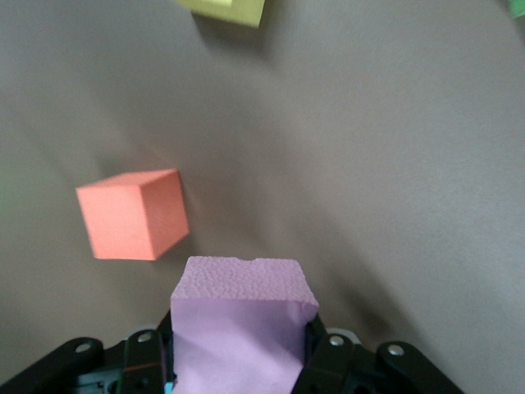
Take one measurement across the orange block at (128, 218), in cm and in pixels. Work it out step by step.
True size ≈ 8.2 cm
Edges: (86, 227), (184, 207)
Size in the image = √((184 - 86)² + (227 - 207)²) = 100 px
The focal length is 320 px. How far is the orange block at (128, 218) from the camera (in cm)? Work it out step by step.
Distance from the camera = focal length · true size / size in the image = 320 · 8.2 / 100 = 26.2 cm
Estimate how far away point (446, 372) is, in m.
0.28
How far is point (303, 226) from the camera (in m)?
0.28
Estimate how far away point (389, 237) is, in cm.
25.9
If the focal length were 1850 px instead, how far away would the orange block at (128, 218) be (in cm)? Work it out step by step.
Distance from the camera = focal length · true size / size in the image = 1850 · 8.2 / 100 = 151.7 cm
